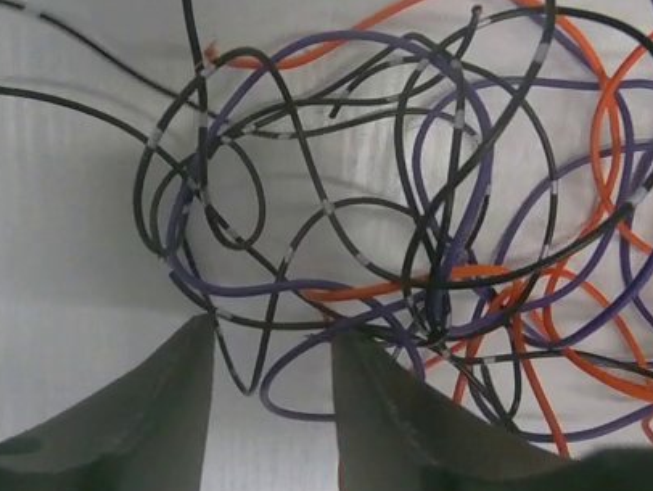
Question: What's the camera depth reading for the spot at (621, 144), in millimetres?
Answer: 162 millimetres

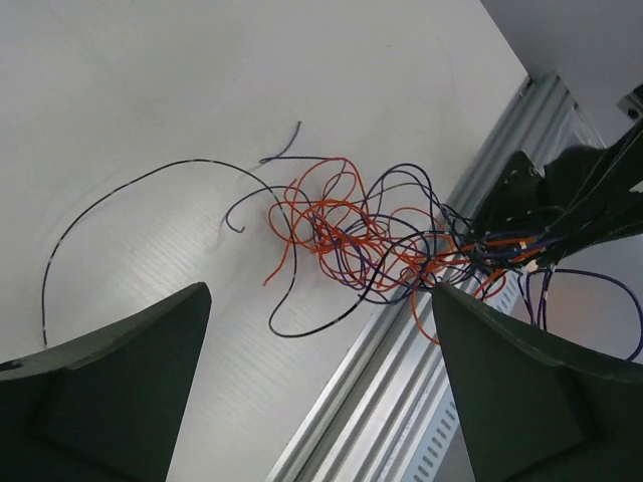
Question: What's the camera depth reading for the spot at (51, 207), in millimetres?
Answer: 289 millimetres

